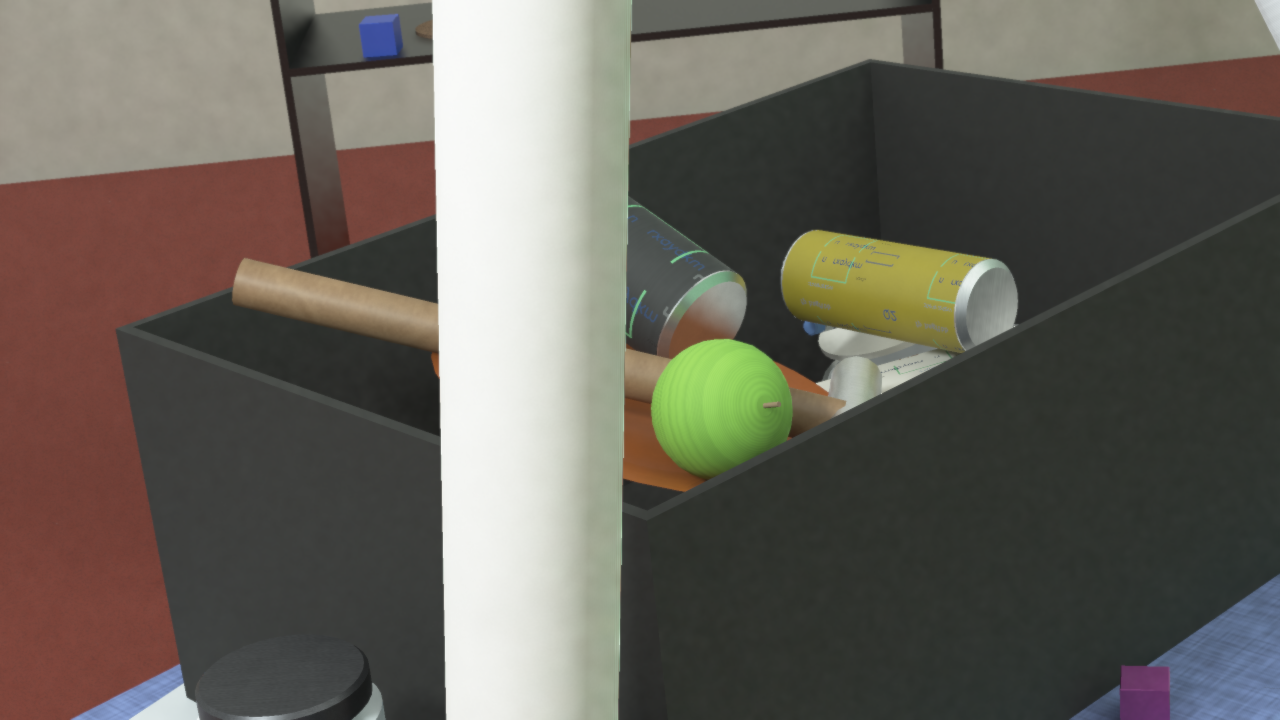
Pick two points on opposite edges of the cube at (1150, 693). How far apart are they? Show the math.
Real span ≈ 2.4 cm
Edges: (1120, 693), (1169, 693)
Span in the image = 1169 - 1120 = 49 px
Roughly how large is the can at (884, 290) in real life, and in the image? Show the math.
Real span ≈ 13.9 cm
Edges: (781, 273), (1016, 312)
Span in the image = √((1016 - 781)² + (312 - 273)²) = 238 px
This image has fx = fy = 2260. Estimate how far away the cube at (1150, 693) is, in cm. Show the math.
Distance = focal length × real span / span in the image = 2260 × 2.4 / 49 = 110.7 cm
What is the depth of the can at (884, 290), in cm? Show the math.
Distance = focal length × real span / span in the image = 2260 × 13.9 / 238 = 132.0 cm
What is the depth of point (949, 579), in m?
1.049
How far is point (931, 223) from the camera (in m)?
1.547
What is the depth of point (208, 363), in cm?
111.6
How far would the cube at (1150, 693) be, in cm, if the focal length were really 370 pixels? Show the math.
Distance = focal length × real span / span in the image = 370 × 2.4 / 49 = 18.1 cm
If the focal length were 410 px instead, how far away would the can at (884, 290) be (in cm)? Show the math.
Distance = focal length × real span / span in the image = 410 × 13.9 / 238 = 23.9 cm
